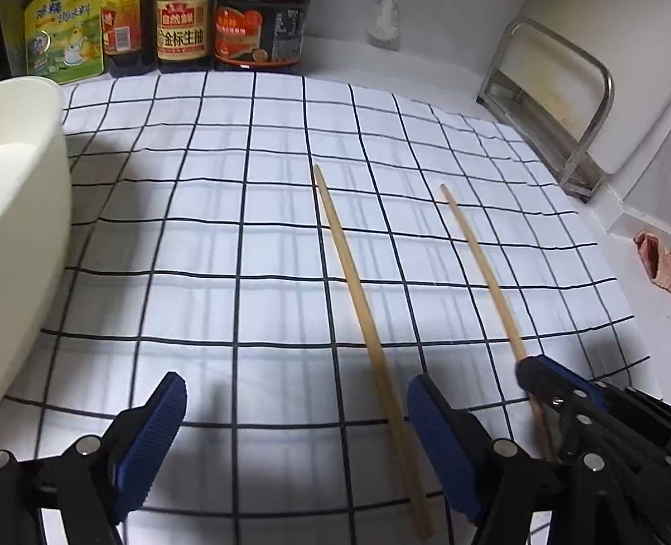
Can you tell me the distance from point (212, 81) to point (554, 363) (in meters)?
0.353

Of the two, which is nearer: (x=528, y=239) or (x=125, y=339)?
(x=125, y=339)

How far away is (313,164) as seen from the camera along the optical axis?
248 mm

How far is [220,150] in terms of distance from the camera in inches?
9.37

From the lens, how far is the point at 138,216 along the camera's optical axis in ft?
0.605

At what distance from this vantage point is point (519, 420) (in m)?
0.160

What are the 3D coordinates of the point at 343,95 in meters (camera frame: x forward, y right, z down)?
(0.304, 0.012, -0.174)

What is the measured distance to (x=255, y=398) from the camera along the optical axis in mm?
140

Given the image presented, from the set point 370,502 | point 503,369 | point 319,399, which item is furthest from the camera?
point 503,369

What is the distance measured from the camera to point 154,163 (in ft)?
0.708

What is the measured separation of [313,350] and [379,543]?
0.097 metres

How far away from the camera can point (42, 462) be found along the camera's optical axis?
0.177 feet

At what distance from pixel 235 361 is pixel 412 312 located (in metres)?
0.099

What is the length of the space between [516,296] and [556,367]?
68mm

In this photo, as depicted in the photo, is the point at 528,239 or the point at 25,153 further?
the point at 528,239

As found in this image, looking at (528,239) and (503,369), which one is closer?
(503,369)

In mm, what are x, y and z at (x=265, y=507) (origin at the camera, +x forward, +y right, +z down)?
(112, -26, 95)

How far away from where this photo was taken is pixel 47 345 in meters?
0.123

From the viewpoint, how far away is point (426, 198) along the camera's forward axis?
256 mm

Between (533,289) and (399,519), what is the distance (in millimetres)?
183

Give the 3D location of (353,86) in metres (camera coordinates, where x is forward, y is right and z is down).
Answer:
(0.313, 0.023, -0.191)

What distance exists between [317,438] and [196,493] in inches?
2.27

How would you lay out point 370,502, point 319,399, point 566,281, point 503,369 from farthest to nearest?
point 566,281, point 503,369, point 319,399, point 370,502
